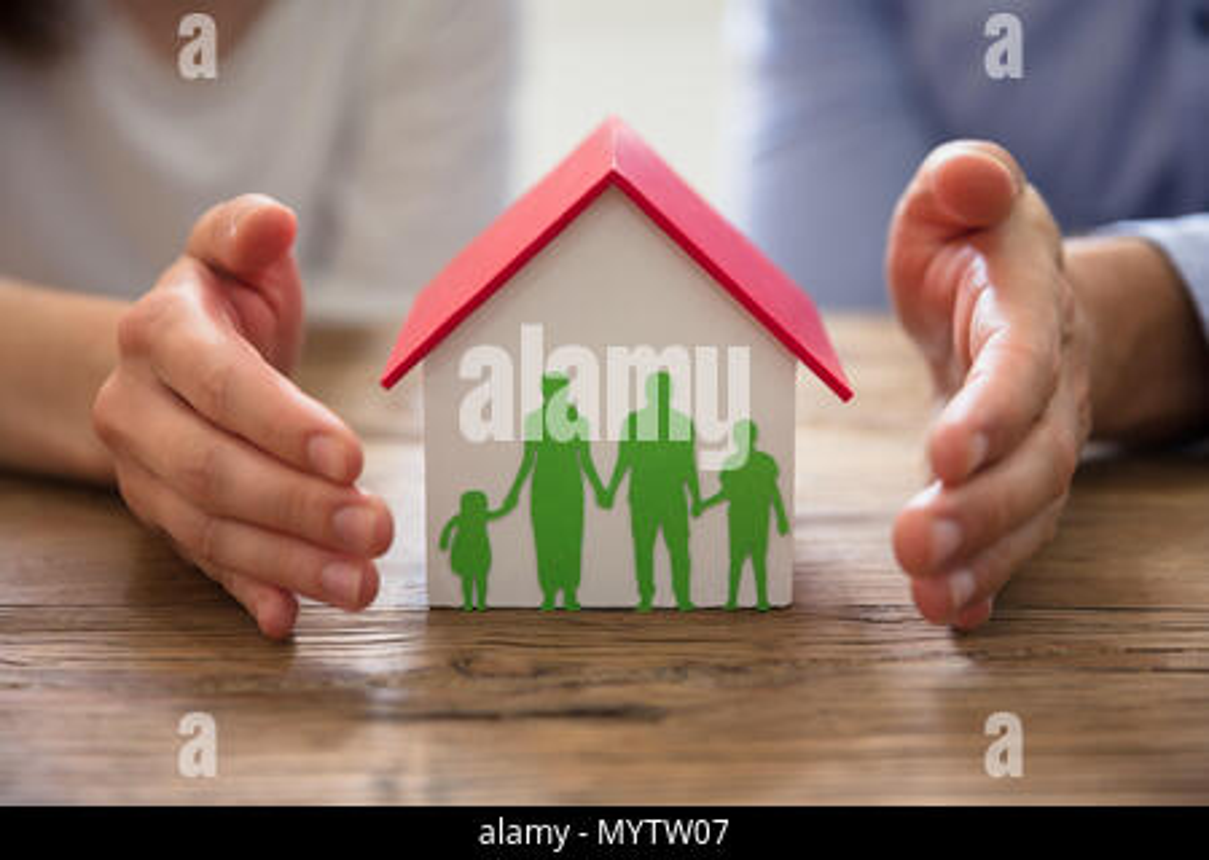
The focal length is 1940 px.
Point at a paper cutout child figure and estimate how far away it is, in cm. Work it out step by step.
Position in the image: (748, 511)
Opposite edges: (745, 420), (761, 611)
Apparent size = √((761 - 745)² + (611 - 420)²) = 192 px
Actual size ≈ 4.8 cm
Depth = focal length · actual size / apparent size = 1940 · 4.8 / 192 = 48.5 cm
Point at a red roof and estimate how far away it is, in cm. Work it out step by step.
Position in the image: (656, 205)
Opposite edges: (420, 291), (812, 302)
Apparent size = √((812 - 420)² + (302 - 291)²) = 392 px
Actual size ≈ 9.7 cm
Depth = focal length · actual size / apparent size = 1940 · 9.7 / 392 = 48.0 cm
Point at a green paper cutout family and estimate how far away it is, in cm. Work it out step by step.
Position in the image: (648, 501)
Opposite edges: (447, 522), (777, 487)
Apparent size = √((777 - 447)² + (522 - 487)²) = 332 px
Actual size ≈ 8.2 cm
Depth = focal length · actual size / apparent size = 1940 · 8.2 / 332 = 47.9 cm
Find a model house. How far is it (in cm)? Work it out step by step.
Position in the image: (613, 401)
Opposite edges: (603, 606), (619, 122)
Apparent size = √((619 - 603)² + (606 - 122)²) = 484 px
Actual size ≈ 11.9 cm
Depth = focal length · actual size / apparent size = 1940 · 11.9 / 484 = 47.7 cm
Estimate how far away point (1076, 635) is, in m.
0.472
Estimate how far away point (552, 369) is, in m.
0.472
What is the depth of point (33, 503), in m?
0.562
